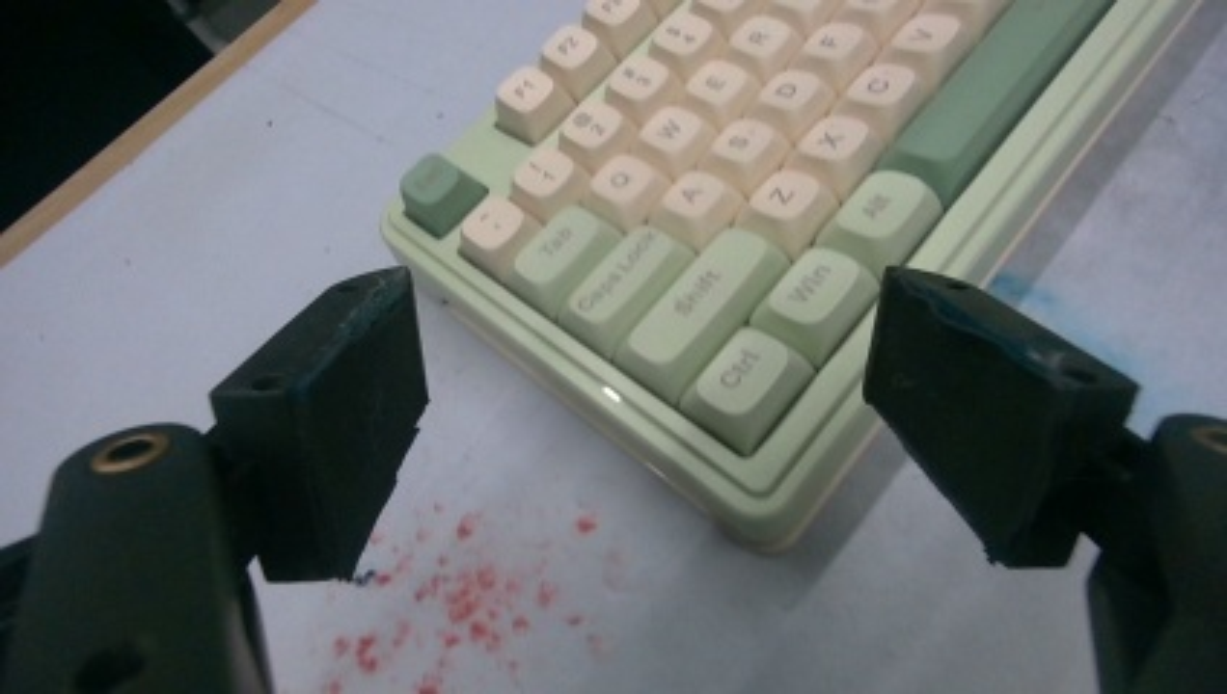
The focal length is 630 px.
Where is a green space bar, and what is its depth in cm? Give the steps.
Pixel: (947, 143)
Opposite edges: (964, 60), (1025, 109)
Size in pixels = sqrt((1025 - 964)**2 + (109 - 60)**2) = 78 px
Actual size ~ 1.8 cm
Depth = focal length * actual size / size in pixels = 630 * 1.8 / 78 = 14.5 cm
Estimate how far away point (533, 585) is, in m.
0.144
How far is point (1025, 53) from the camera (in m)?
0.140
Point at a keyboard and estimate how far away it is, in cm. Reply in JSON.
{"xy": [733, 151], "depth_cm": 15.0}
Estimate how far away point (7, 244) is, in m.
0.348
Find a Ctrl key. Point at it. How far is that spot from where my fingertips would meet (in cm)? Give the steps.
Where the fingertips would meet: pixel (641, 320), depth ~ 10.8 cm
Ctrl key: pixel (756, 377), depth ~ 12.1 cm
Ahead = object depth - fingertip depth = 12.1 - 10.8 = 1.3 cm
Right of the fingertips ~ 2.3 cm
Down from the fingertips ~ 1.0 cm
Straight-line distance = sqrt(ahead**2 + right**2 + down**2) = sqrt(1.3**2 + 2.3**2 + 1.0**2) = 2.8 cm
